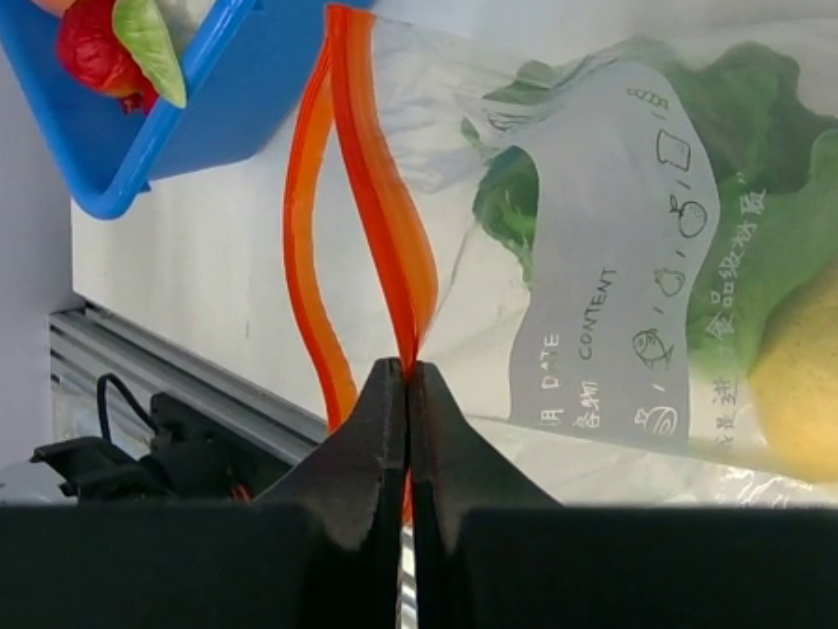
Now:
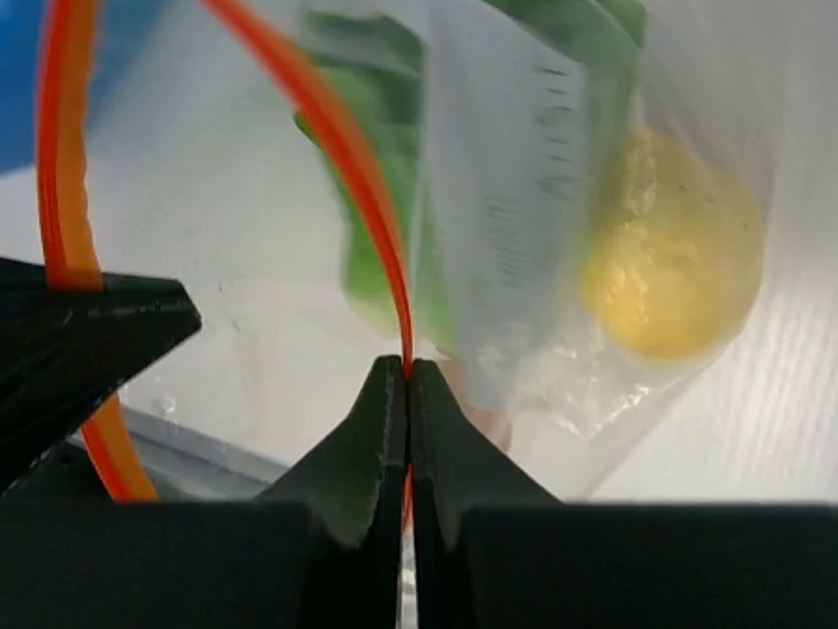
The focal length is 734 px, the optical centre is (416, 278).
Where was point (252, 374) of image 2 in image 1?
hidden
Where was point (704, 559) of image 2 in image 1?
on the gripper
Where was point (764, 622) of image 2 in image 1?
on the gripper
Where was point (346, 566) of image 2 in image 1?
on the gripper
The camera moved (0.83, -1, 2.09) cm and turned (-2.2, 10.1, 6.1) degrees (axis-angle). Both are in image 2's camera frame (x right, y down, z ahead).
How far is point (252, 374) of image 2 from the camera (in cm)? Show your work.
Same point in image 1: hidden, so can't triangulate
Estimated depth ≈ 46.0 cm
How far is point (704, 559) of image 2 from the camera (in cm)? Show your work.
Same point in image 1: it moves with the camera, so can't triangulate
Estimated depth ≈ 3.3 cm
